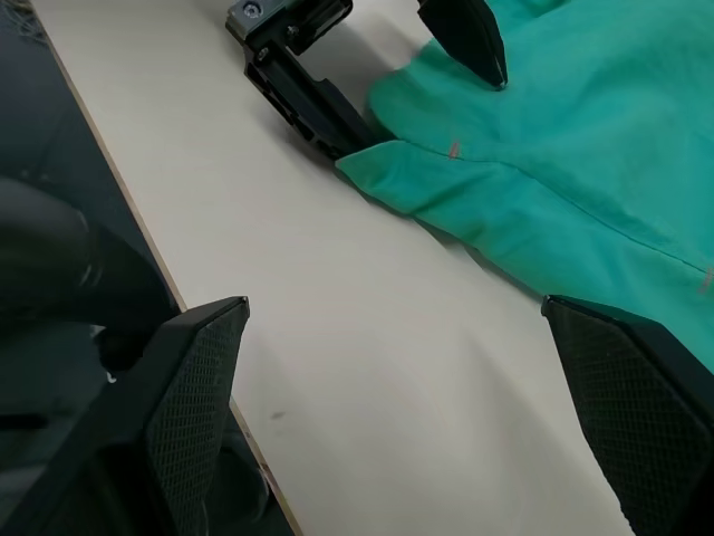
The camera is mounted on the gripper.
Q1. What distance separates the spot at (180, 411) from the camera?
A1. 6.6 centimetres

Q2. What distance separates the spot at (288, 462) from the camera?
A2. 13.7 centimetres

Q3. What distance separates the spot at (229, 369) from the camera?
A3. 9.3 centimetres

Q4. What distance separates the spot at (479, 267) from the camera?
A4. 18.8 centimetres

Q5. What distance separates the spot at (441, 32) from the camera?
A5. 18.7 centimetres

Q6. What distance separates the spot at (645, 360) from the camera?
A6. 6.7 centimetres

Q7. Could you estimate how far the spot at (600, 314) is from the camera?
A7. 8.2 centimetres

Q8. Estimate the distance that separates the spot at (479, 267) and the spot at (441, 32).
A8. 10.1 centimetres

